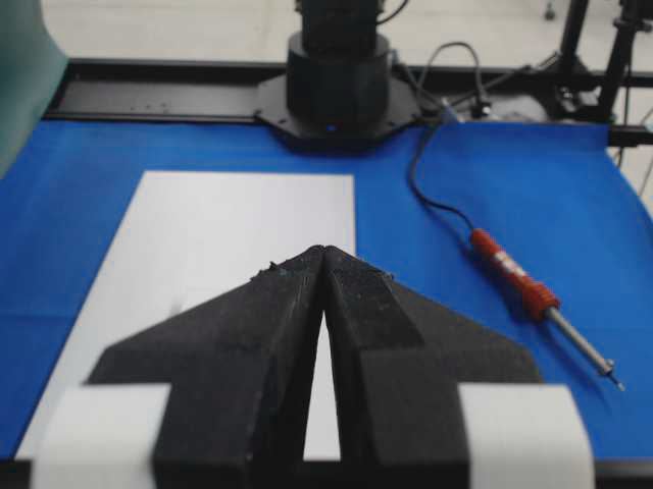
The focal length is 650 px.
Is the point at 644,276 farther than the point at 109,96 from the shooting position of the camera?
No

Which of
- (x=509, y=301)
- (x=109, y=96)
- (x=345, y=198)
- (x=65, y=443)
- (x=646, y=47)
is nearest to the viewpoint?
(x=65, y=443)

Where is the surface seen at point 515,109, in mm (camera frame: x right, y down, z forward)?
(250, -163, 809)

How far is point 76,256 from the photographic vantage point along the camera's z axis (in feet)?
1.856

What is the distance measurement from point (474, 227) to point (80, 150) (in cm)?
44.3

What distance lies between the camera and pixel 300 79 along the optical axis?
2.432 ft

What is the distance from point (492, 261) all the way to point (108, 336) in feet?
1.028

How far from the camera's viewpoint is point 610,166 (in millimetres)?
715

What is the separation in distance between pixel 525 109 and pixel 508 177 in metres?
0.163

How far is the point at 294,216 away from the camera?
0.620 m

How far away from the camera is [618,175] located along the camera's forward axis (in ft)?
2.296

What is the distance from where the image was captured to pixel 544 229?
0.610 metres

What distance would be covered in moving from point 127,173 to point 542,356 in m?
0.451

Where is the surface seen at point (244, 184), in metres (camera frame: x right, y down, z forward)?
(-0.073, -0.057, 0.669)

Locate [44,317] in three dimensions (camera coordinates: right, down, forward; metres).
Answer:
(-0.209, 0.060, 0.499)

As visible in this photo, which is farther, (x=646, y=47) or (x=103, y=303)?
(x=646, y=47)

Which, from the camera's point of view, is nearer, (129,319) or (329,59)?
(129,319)

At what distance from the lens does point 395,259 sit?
1.869 ft

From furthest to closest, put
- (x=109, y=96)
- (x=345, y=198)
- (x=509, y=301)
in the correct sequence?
(x=109, y=96) → (x=345, y=198) → (x=509, y=301)

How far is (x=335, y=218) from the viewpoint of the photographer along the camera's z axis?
0.618 metres

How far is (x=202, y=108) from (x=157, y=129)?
0.231 feet

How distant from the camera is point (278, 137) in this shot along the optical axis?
0.766 meters
